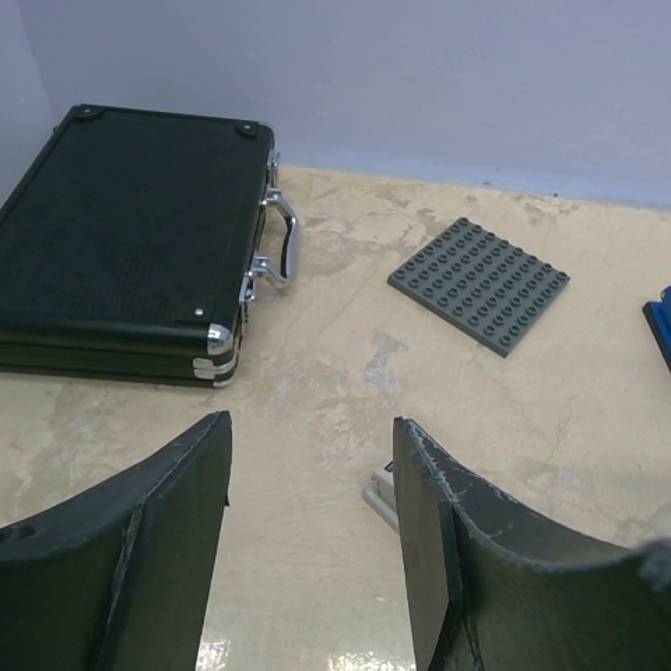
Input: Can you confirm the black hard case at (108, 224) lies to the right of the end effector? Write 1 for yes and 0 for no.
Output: 0
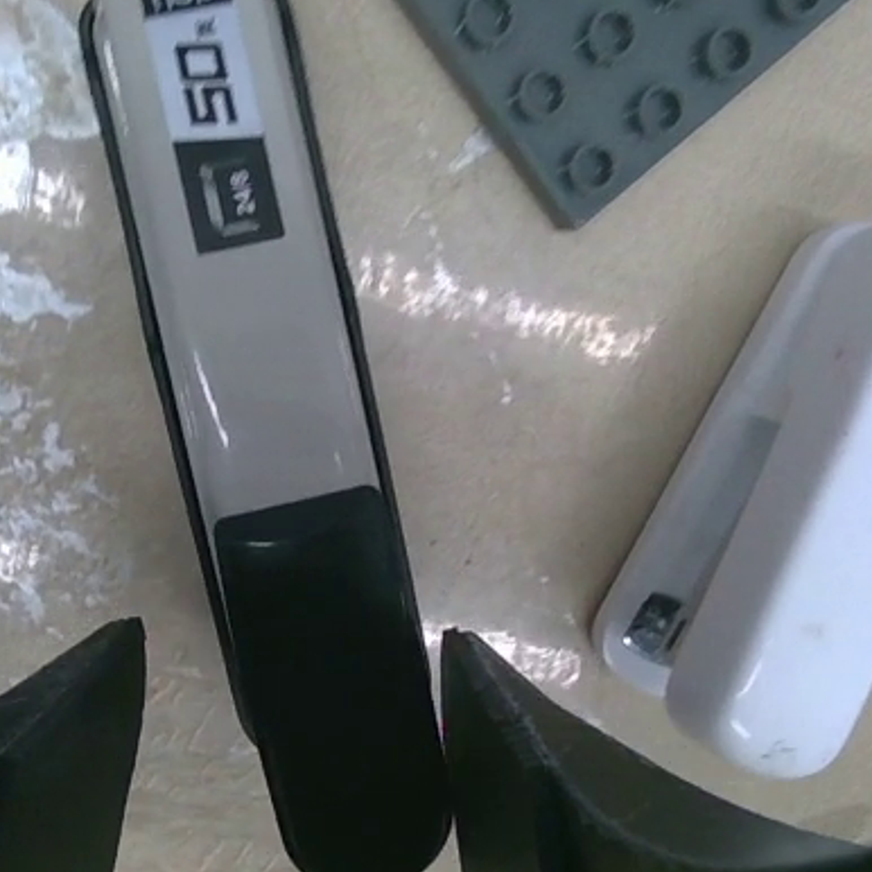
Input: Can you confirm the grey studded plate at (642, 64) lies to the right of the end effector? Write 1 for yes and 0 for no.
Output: 1
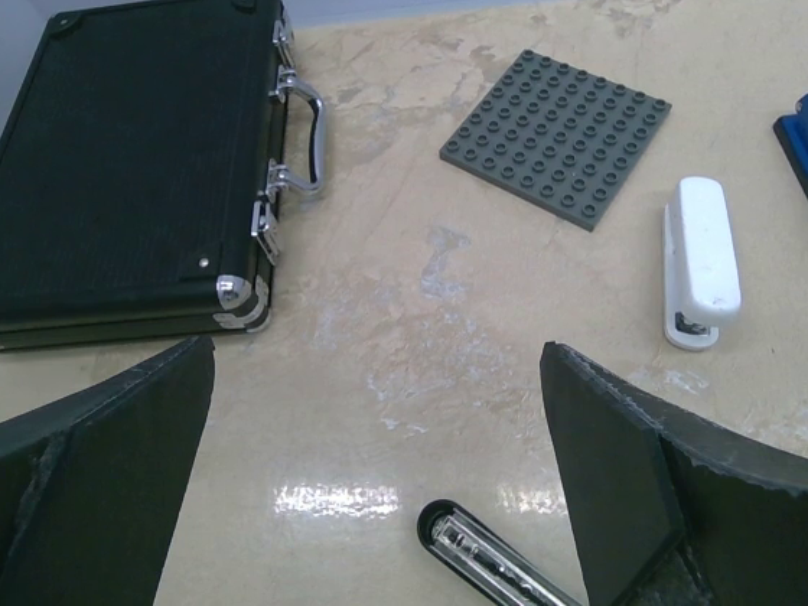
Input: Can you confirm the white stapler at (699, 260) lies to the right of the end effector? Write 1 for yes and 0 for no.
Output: 1
